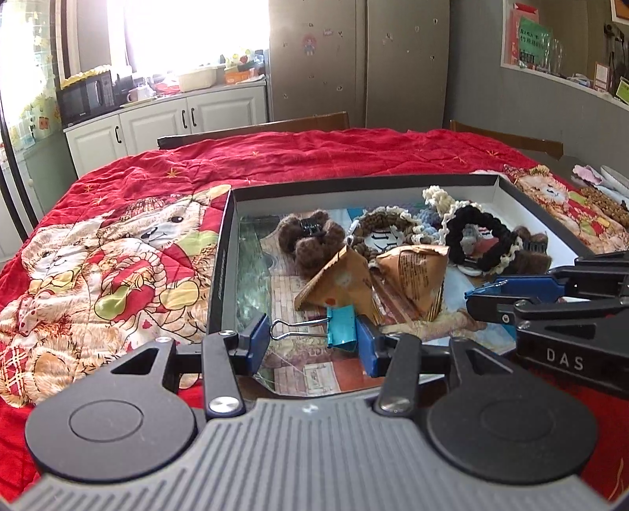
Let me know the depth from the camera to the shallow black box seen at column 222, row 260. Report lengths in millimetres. Roughly 195 mm
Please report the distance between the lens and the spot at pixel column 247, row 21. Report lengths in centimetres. Roughly 150.2 cm
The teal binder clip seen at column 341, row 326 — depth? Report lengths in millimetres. Roughly 158 mm
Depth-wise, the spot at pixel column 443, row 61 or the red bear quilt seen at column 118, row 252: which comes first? The red bear quilt seen at column 118, row 252
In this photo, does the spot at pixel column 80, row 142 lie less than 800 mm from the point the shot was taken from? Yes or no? No
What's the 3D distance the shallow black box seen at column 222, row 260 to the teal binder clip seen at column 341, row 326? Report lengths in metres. Roughly 0.093 m
